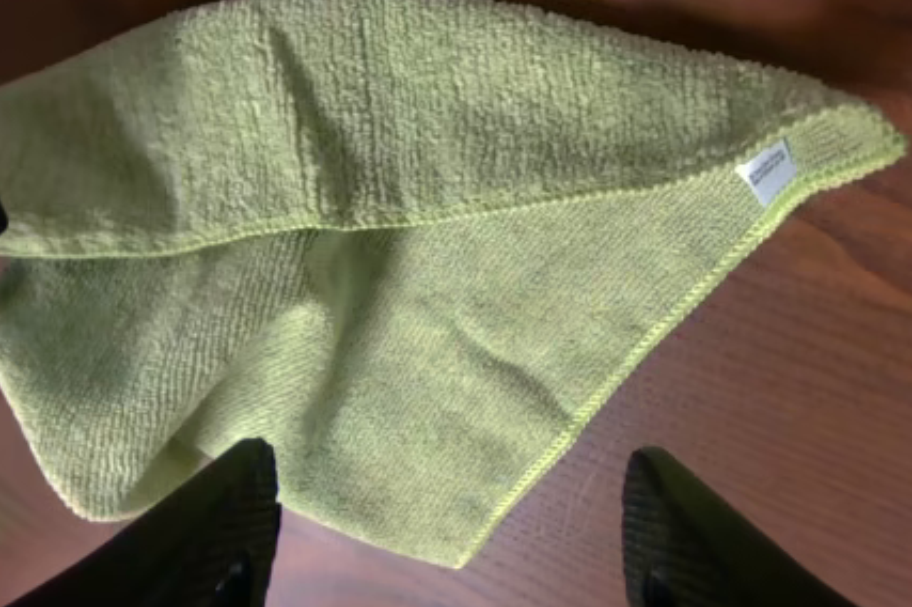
If the robot picked up the cloth at (376,195), it would carry it to the white tag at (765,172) by moving it to the right in the frame.
The vertical direction in the image that takes the gripper away from the white tag is down.
